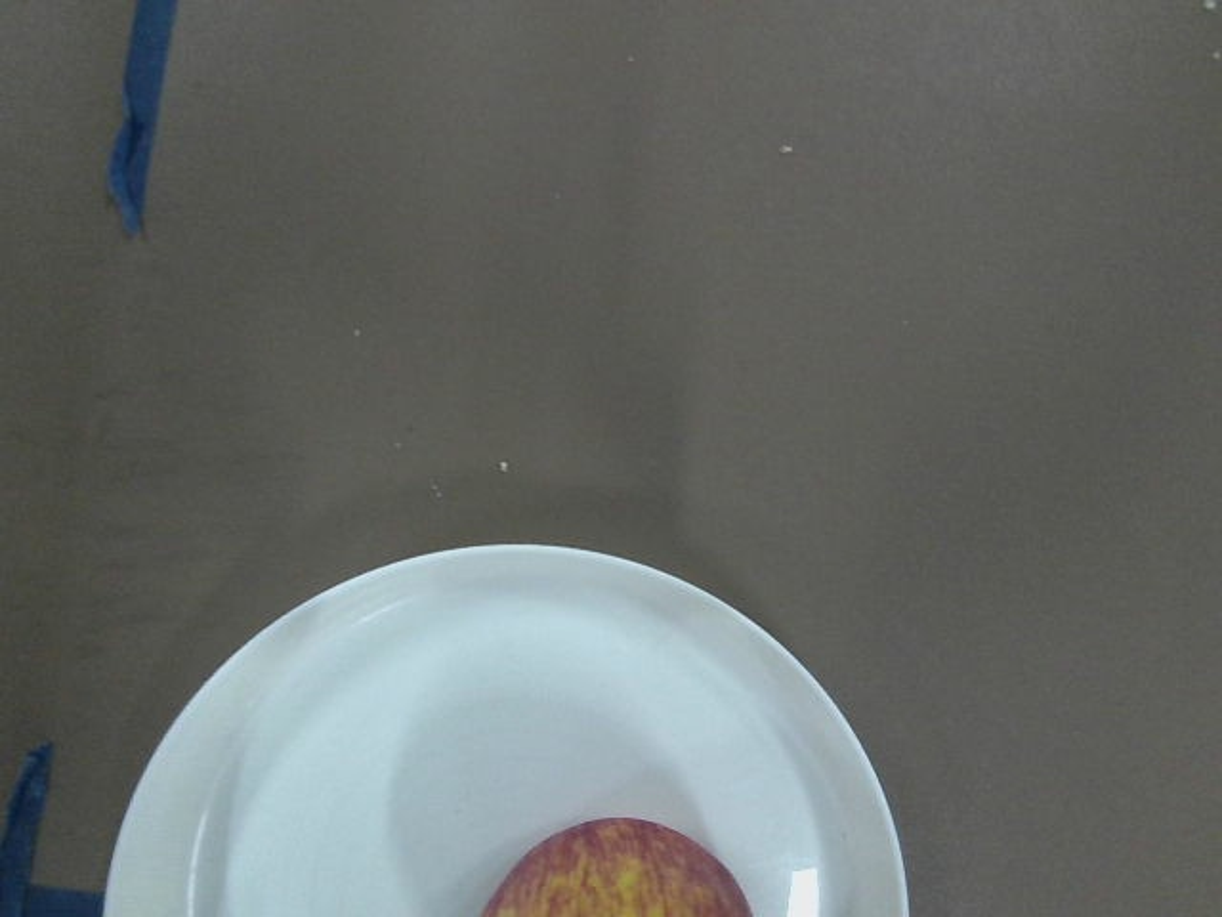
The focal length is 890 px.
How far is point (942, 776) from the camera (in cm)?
22.6
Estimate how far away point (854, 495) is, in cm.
22.5
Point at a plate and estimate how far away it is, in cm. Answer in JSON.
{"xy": [346, 746], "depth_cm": 21.7}
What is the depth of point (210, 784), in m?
0.212
